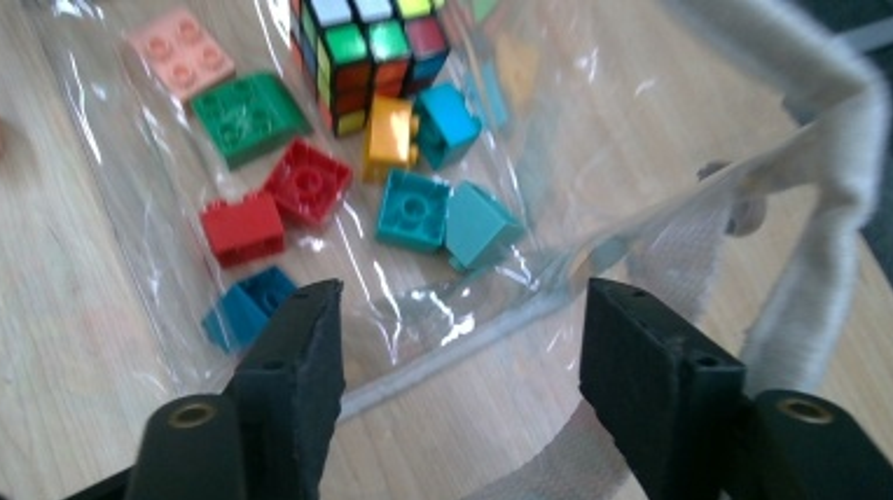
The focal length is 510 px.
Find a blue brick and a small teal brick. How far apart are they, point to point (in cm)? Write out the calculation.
Blue brick: at (450, 127), depth ≈ 24.7 cm
Small teal brick: at (414, 195), depth ≈ 24.7 cm
Difference in the image plane ≈ 3.7 cm
Depth difference = 24.7 − 24.7 = 0.0 cm
Distance = √(difference in the image plane² + depth difference²) = √(3.7² + 0.0²) = 3.7 cm
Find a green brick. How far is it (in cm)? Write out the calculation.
Position in the image: (251, 115)
Edge pixels: (210, 135), (290, 96)
Size in pixels = √((290 − 210)² + (135 − 96)²) = 89 px
Actual size ≈ 4.3 cm
Distance = focal length × actual size / size in pixels = 510 × 4.3 / 89 = 24.6 cm
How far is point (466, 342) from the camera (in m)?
0.255
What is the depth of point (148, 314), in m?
0.228
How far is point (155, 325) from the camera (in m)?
0.228
